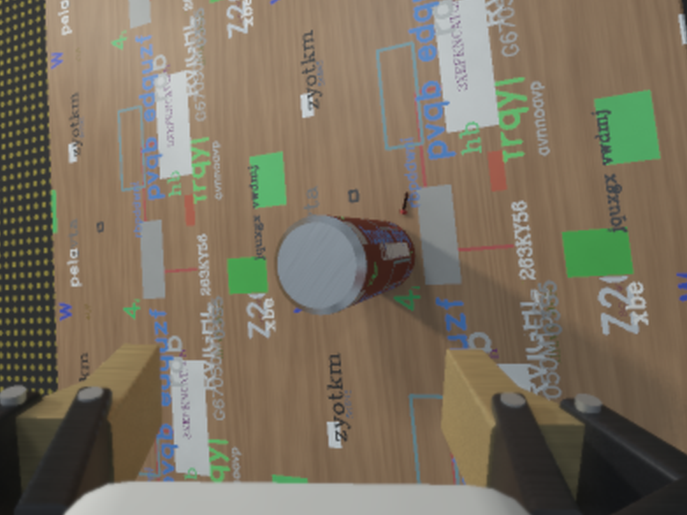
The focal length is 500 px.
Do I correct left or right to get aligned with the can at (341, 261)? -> Right
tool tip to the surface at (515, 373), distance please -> 269mm
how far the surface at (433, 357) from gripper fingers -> 264mm
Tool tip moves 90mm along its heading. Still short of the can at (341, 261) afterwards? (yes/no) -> Yes
